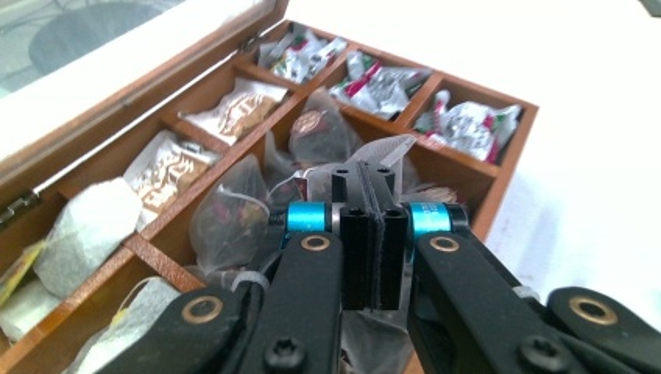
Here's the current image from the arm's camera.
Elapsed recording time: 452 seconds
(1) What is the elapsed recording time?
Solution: The elapsed recording time is 452 seconds.
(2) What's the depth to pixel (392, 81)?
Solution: approx. 8.7 in
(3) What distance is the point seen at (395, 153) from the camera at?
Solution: approx. 5.9 in
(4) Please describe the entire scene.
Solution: An open wooden box with several compartments rests on a white surface, its hinged lid with a transparent panel raised at the left. The compartments hold translucent pouches, white bags resembling tea bags, brown-and-white packets and shiny silver wrapped items. A black gripper with blue cylindrical parts extends over the box from the bottom of the image.
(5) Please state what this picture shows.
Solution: The picture shows a black robotic gripper positioned over an open, compartmented wooden box containing small wrapped packets and sachets.
